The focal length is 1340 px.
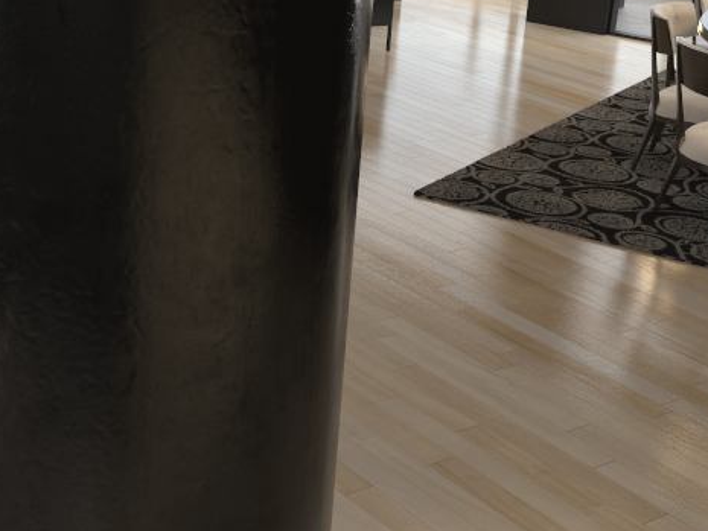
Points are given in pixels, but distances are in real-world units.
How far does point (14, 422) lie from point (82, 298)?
12 centimetres

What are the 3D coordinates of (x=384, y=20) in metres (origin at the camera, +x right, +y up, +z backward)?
(0.20, 1.62, -8.88)

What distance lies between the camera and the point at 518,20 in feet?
34.3

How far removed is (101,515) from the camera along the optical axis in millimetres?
1160

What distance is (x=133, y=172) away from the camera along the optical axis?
3.47 feet

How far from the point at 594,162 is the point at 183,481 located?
228 inches

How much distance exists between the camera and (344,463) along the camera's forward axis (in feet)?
12.2

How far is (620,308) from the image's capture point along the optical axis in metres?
4.97

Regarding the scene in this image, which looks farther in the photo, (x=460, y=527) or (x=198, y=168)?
(x=460, y=527)

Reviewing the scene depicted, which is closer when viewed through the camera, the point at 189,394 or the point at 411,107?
the point at 189,394

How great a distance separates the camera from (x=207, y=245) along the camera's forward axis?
1111 mm

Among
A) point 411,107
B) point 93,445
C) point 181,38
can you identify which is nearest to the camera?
point 181,38

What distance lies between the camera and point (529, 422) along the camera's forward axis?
13.3 feet

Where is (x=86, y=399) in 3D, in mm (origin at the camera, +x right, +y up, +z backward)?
(-222, -111, -1117)

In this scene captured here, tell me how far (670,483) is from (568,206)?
8.03ft

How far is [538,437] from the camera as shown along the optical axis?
3.96 meters

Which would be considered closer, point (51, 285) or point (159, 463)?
point (51, 285)

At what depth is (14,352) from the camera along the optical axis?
1.09 meters

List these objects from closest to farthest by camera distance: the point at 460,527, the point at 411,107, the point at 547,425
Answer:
the point at 460,527 → the point at 547,425 → the point at 411,107

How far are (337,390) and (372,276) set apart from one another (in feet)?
12.4

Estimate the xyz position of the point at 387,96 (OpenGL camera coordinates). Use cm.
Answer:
(19, 98, -779)

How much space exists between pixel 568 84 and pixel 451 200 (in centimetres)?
277

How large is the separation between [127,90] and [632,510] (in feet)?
9.33
